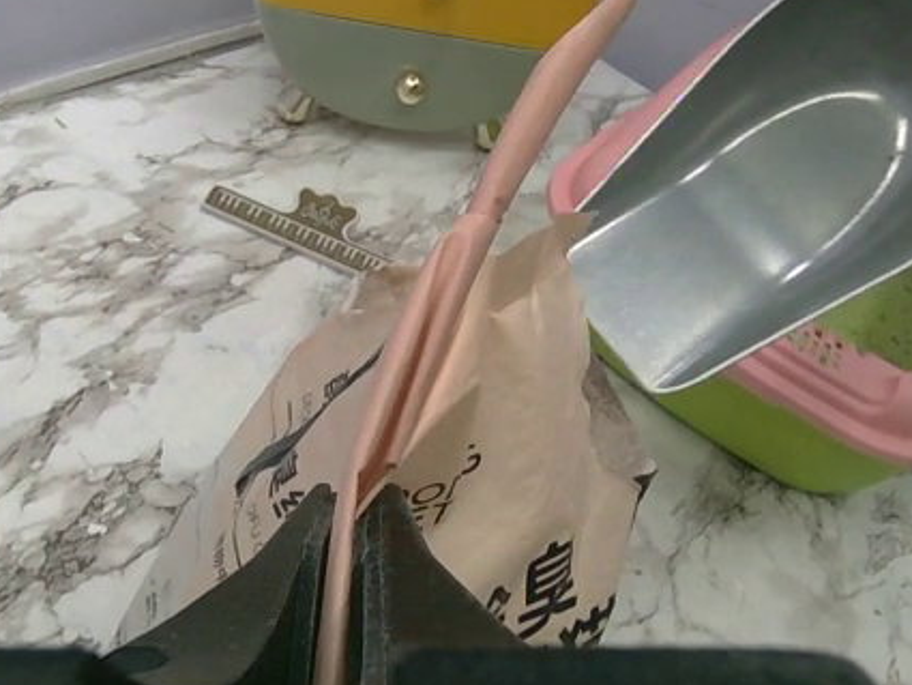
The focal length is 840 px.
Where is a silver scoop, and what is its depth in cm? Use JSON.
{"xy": [878, 112], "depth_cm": 24.5}
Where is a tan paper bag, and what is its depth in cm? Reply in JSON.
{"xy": [524, 471], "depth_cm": 17.5}
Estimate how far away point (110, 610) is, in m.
0.37
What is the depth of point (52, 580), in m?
0.37
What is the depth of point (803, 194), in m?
0.25
